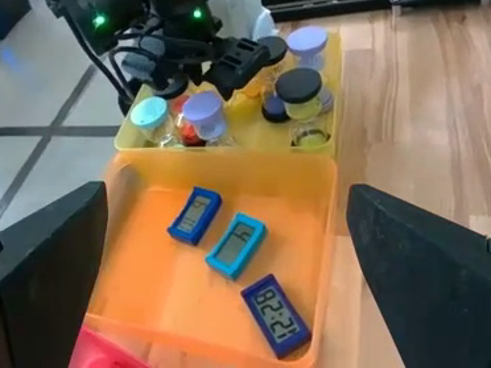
Input: Checking alignment with the orange tray at (313, 203): does the arm go left or right?
Output: Right
Input: From the fingertips, how far forward (along the gripper axis) is the orange tray at (313, 203)?
Output: 295 millimetres
Input: Would the hand remain short of the lavender-capped roll at (305, 46) following a 900 millimetres forward move along its axis? (yes/no)
Output: No
